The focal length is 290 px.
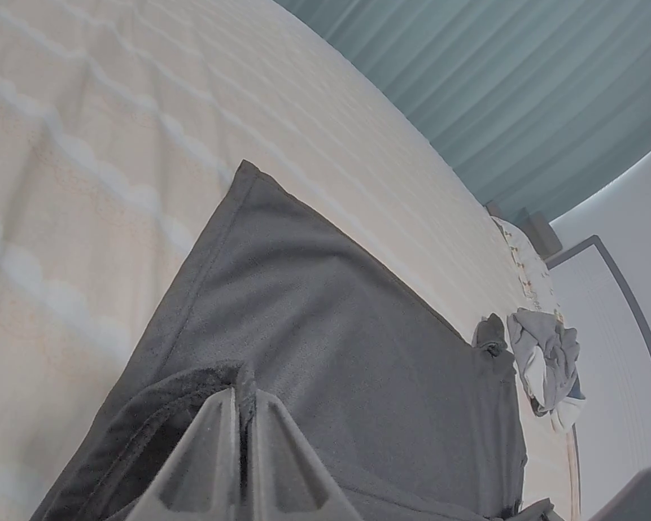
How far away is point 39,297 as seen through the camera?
88 millimetres

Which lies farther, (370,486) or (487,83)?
(487,83)

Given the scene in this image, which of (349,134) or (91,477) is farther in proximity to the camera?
(349,134)

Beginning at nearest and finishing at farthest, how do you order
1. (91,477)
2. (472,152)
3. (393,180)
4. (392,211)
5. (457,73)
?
(91,477) → (392,211) → (393,180) → (457,73) → (472,152)

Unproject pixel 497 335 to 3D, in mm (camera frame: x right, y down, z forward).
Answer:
(282, 118, 459)

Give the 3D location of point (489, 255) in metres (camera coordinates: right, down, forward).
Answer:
(0.502, -0.010, 0.878)

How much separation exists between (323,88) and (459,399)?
55.0 cm

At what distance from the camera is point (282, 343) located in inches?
6.85

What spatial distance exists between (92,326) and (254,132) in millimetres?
233

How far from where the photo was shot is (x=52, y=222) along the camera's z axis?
0.102 m

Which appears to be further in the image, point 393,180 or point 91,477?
point 393,180

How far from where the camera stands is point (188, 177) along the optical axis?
182mm

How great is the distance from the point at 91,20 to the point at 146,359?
0.337m

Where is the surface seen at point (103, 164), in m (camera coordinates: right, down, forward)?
(-0.129, -0.059, 0.136)

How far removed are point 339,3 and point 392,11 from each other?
24.6 cm

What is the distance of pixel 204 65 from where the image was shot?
0.272 meters

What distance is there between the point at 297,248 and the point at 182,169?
103 mm

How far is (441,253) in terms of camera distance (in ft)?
1.663

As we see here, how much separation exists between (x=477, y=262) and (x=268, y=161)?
24.22 inches

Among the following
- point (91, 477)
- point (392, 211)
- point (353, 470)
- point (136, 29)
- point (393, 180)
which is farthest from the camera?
point (393, 180)

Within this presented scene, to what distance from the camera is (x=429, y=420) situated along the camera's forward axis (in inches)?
9.91

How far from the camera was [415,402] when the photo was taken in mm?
251

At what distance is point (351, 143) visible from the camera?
456 mm
